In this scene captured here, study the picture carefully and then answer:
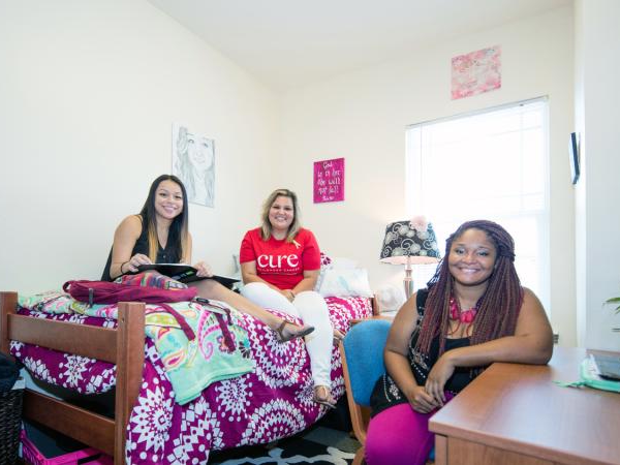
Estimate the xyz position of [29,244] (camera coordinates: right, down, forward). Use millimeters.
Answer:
(-1348, 57, 1997)

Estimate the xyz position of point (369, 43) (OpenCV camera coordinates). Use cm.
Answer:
(44, -142, 337)

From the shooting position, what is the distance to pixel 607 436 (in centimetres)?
62

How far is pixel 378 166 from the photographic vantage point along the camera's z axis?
3618 millimetres

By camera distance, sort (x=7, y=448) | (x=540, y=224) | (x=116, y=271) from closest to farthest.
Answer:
1. (x=7, y=448)
2. (x=116, y=271)
3. (x=540, y=224)

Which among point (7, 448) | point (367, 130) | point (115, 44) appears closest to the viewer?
point (7, 448)

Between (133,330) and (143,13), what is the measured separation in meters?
2.24

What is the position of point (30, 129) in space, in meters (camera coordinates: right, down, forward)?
(-1.36, -0.50, 2.03)

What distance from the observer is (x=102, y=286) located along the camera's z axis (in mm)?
1593

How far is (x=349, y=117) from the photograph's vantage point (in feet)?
12.4

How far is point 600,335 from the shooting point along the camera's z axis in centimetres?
182

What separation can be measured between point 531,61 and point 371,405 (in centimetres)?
277

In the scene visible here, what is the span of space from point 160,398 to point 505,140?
113 inches

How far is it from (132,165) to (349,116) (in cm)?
194

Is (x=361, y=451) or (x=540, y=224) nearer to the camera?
(x=361, y=451)

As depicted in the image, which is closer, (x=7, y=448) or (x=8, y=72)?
(x=7, y=448)

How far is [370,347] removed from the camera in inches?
53.2

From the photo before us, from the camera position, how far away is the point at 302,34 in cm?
319

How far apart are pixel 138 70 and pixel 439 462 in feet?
8.93

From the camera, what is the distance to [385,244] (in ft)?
10.5

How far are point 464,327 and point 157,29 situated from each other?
8.58 feet

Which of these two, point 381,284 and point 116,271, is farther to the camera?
point 381,284

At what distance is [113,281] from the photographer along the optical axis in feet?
6.39
